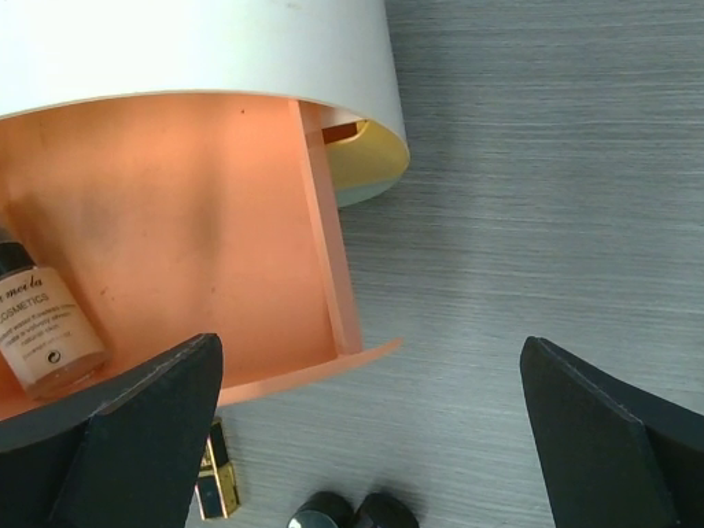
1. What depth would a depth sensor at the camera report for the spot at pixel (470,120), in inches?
15.0 inches
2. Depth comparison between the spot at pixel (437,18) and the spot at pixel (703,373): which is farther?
the spot at pixel (437,18)
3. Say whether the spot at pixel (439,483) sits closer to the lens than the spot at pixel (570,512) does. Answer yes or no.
no
